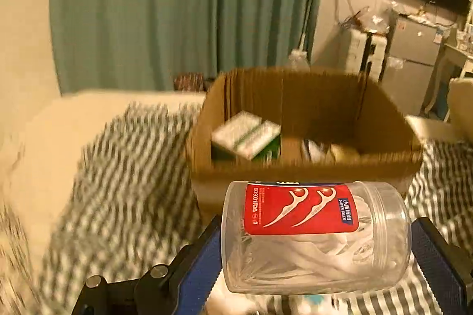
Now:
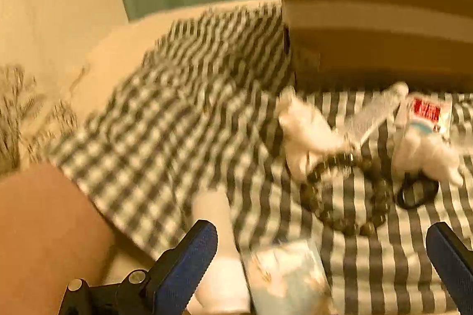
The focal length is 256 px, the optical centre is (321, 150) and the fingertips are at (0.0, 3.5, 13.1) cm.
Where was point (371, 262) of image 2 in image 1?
out of view
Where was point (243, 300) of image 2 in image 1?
out of view
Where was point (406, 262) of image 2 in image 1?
out of view
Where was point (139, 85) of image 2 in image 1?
[73, 235]
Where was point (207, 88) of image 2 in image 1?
[134, 241]
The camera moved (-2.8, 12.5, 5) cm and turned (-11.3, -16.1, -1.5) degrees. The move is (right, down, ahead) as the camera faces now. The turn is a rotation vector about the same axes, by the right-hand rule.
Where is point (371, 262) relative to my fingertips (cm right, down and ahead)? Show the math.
Same point in image 1: out of view, so can't triangulate
Depth by eye ≈ 16.7 cm
Right of the camera ≈ 3.6 cm
Down from the camera ≈ 8.0 cm
From the fingertips = (right, down, depth) - fingertips = (3.6, 8.0, 16.7) - (0.0, 3.5, 13.1) = (3.6, 4.5, 3.6) cm
Would closing now pinch that exact spot? no
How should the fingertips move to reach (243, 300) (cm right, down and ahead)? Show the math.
Same point in image 1: out of view, so can't triangulate
Depth by eye ≈ 13.6 cm
Right of the camera ≈ -4.9 cm
Down from the camera ≈ 9.5 cm
From the fingertips = (right, down, depth) - fingertips = (-4.9, 9.5, 13.6) - (0.0, 3.5, 13.1) = (-4.9, 6.0, 0.5) cm
Would closing now pinch that exact spot? no
